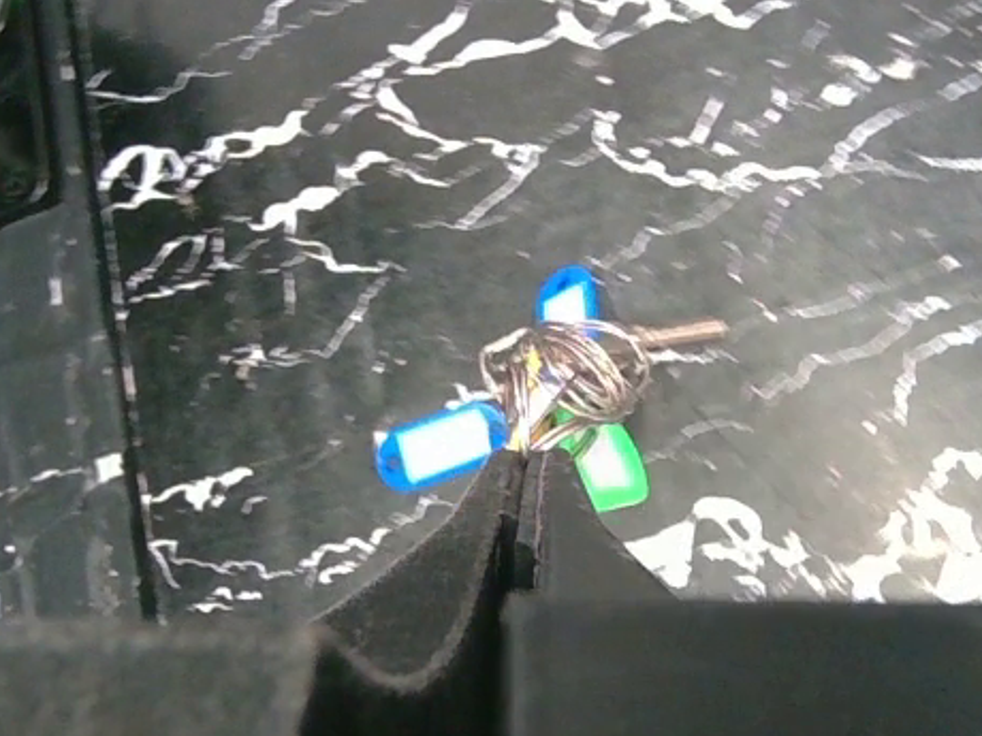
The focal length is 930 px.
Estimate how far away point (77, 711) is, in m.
0.031
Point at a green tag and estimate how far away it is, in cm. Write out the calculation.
Pixel: (609, 461)
Edge pixels: (592, 429), (629, 506)
Span in the image = sqrt((629 - 592)**2 + (506 - 429)**2) = 85 px
Real span ~ 2.8 cm
Depth = focal length * real span / span in the image = 930 * 2.8 / 85 = 30.6 cm
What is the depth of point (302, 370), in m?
0.339
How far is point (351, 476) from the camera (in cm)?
32.7
